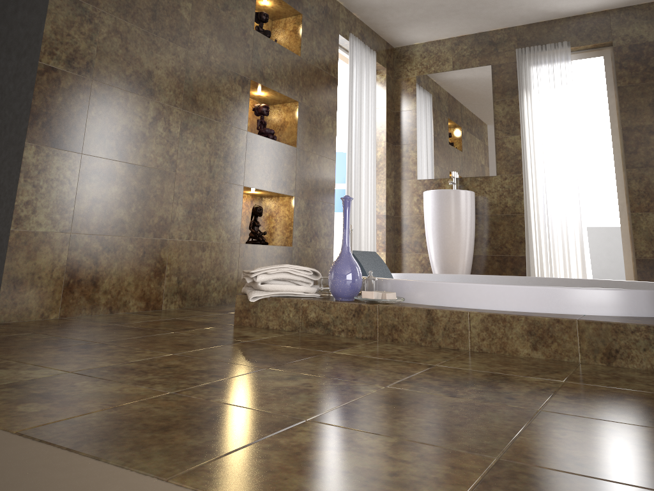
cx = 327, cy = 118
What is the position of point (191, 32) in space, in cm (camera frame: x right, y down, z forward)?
(-80, -50, 324)

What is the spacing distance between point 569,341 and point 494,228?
3.40m

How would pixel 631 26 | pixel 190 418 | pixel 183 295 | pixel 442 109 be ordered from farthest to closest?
pixel 442 109, pixel 631 26, pixel 183 295, pixel 190 418

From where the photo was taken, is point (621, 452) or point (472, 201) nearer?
point (621, 452)

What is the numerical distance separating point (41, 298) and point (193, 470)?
1.88 metres

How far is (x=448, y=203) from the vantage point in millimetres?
4795

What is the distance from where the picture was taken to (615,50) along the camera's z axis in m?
4.80

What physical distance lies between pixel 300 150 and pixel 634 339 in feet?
9.12

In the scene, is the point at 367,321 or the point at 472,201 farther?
the point at 472,201

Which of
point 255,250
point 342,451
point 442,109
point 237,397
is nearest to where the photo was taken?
point 342,451

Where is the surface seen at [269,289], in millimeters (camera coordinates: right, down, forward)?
(-236, 699, 2253)

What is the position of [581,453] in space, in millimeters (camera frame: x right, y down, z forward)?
(391, 514, 847)

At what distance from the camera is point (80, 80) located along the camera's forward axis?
2563 millimetres

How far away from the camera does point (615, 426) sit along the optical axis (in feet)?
3.27

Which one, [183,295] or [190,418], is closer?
[190,418]

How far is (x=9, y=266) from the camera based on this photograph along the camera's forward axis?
2.20 m

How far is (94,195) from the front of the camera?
256 centimetres

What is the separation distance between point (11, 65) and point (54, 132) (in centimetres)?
39

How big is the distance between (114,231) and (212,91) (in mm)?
1052

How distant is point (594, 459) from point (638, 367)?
0.92 m

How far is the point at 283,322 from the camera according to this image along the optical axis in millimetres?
2193

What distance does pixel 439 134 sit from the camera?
5.44m

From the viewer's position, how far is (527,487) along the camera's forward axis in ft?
2.34
